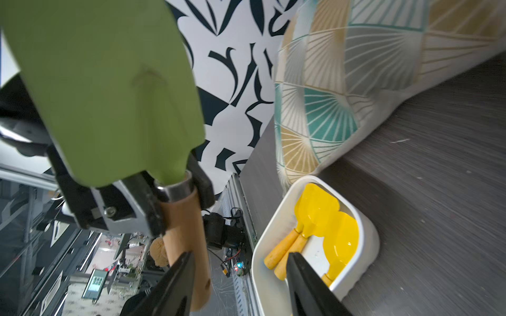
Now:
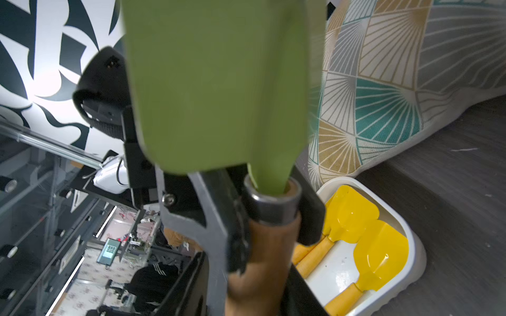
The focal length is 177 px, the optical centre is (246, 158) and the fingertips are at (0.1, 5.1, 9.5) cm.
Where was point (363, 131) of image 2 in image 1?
[314, 133]
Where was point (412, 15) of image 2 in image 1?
[335, 34]
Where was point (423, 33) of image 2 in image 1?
[344, 48]
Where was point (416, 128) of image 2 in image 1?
[354, 126]
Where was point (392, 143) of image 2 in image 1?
[339, 141]
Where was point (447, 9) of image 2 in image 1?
[357, 29]
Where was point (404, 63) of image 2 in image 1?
[334, 73]
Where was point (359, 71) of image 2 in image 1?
[305, 81]
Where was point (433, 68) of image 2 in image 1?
[354, 76]
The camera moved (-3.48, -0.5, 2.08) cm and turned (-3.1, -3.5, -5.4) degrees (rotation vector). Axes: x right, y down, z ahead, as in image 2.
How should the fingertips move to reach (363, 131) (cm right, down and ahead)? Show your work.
Same point in image 1: (314, 133)
Lens distortion: small
Without the rotation = (314, 133) rotated by (3.1, 3.5, 5.4) degrees = (330, 130)
Shift in x = 330 - 363 = -33 px
Pixels from centre = 330 - 246 = 84 px
Depth = (focal length * move right - pixels from centre * move ahead) / shift = (177 * (-3.48) - 84 * 2.08) / (-33) = (-615.96 - 174.72) / (-33) = -790.68 / (-33) = 24.0 cm
Right of the camera ≈ 15.9 cm
Down from the camera ≈ -3.4 cm
From the fingertips = (right, down, depth) - fingertips = (15.9, -3.4, 24.0) - (0.1, 5.1, 9.5) = (15.8, -8.5, 14.5) cm
Is that point where the fingertips would close? no
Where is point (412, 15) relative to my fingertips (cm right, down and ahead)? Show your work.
Same point in image 1: (335, 34)
Lens distortion: small
Without the rotation = (335, 34) rotated by (3.1, 3.5, 5.4) degrees = (366, 25)
Shift in x = 366 - 412 = -46 px
Pixels from centre = 366 - 246 = 120 px
Depth = (focal length * move right - pixels from centre * move ahead) / shift = (177 * (-3.48) - 120 * 2.08) / (-46) = (-615.96 - 249.6) / (-46) = -865.56 / (-46) = 18.8 cm
Right of the camera ≈ 17.7 cm
Down from the camera ≈ -14.2 cm
From the fingertips = (right, down, depth) - fingertips = (17.7, -14.2, 18.8) - (0.1, 5.1, 9.5) = (17.6, -19.3, 9.3) cm
Is that point where the fingertips would close? no
